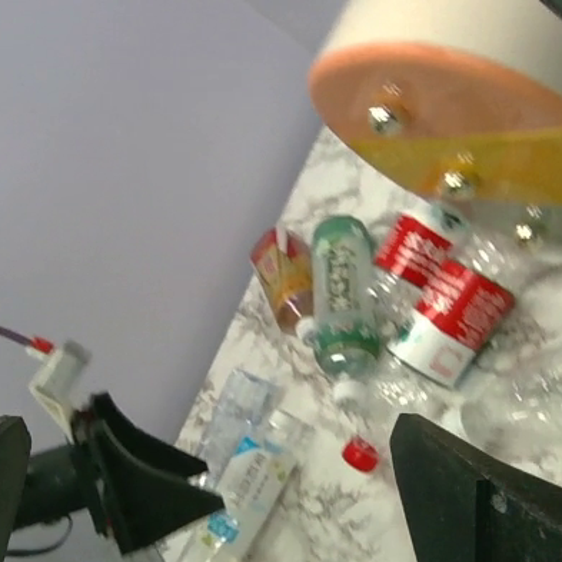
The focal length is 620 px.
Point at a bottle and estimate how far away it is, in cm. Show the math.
Pixel: (345, 318)
Endpoints: (314, 311), (373, 310)
Size in the image = √((373 − 314)² + (311 − 310)²) = 59 px
Actual size ≈ 5.8 cm
Distance = focal length × actual size ÷ size in the image = 620 × 5.8 ÷ 59 = 60.9 cm
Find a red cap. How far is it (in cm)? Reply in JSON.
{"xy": [358, 454], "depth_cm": 53.3}
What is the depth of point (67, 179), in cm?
83.1
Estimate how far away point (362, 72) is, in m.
0.354
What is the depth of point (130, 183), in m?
0.864
